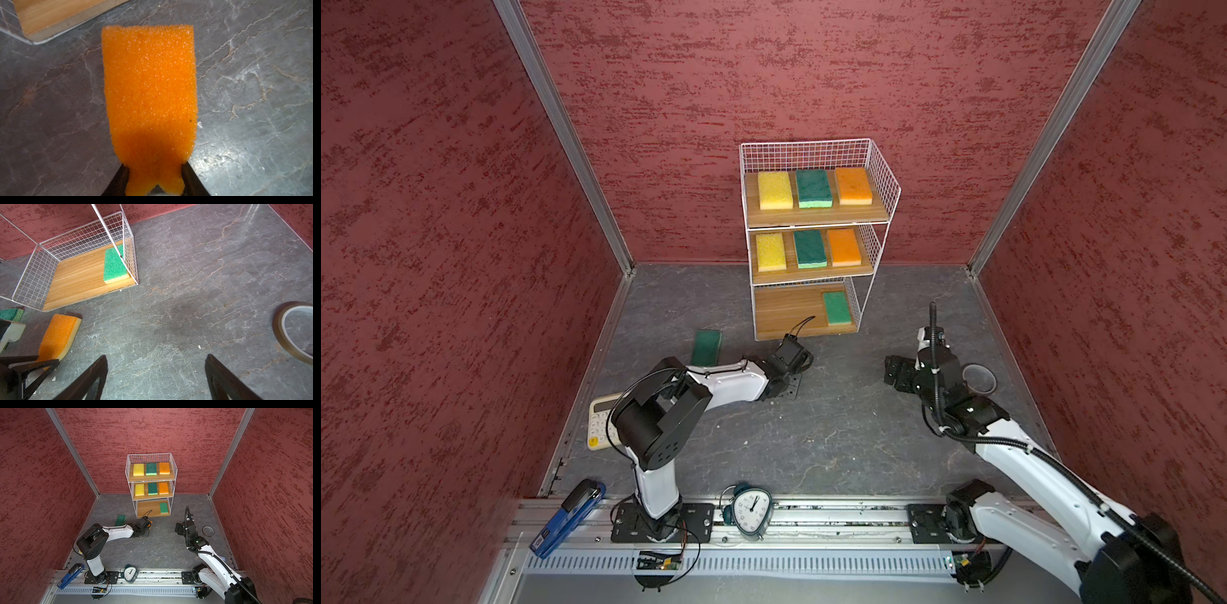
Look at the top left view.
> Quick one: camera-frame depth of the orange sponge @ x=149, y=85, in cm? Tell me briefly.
Looks like 8.3 cm.
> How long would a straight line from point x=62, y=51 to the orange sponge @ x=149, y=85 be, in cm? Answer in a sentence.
It's about 9.4 cm.
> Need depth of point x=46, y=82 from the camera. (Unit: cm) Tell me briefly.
Approximately 10.5 cm.
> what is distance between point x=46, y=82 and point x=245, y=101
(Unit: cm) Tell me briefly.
~18.8 cm
